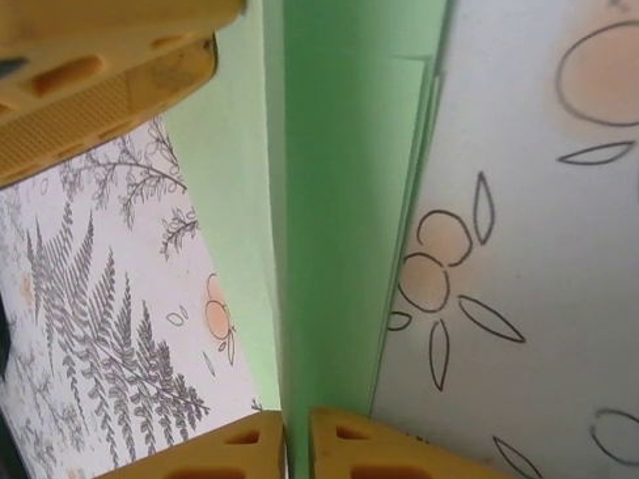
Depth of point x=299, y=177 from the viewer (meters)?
Roughly 0.092 meters.
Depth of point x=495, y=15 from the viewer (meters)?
Roughly 0.066 meters.
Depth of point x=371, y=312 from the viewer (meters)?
Roughly 0.087 meters.
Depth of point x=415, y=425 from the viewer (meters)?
Roughly 0.085 meters.
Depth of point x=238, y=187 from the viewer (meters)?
Roughly 0.109 meters.
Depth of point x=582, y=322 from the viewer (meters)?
Roughly 0.064 meters.
